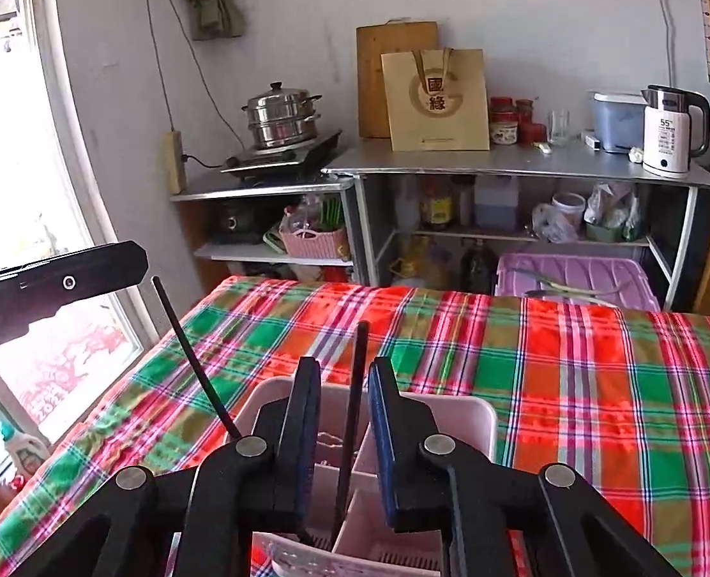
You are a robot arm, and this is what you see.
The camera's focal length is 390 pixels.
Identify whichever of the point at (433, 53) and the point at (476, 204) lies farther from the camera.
Looks like the point at (476, 204).

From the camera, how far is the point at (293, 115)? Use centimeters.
I'd estimate 122.7cm.

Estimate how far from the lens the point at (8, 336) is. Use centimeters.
The point at (8, 336) sits about 7.6cm away.

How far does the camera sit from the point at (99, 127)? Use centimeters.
Depth: 101.8cm.

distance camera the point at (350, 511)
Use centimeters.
The camera is 20.1cm from the point at (350, 511).

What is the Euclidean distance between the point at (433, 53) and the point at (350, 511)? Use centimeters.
Somewhere around 116.0cm.

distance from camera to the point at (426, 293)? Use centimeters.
55.1cm, roughly.

